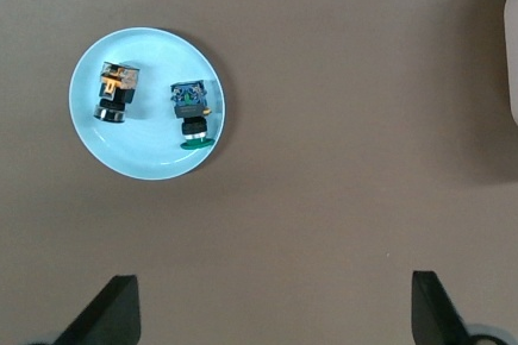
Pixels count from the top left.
Question: In this picture, how far from the camera is the light blue plate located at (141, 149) in metres?
Answer: About 0.567 m from the camera.

Question: I need to line up with the light blue plate. How far sideways in metres?
Answer: 0.195 m to the left or so.

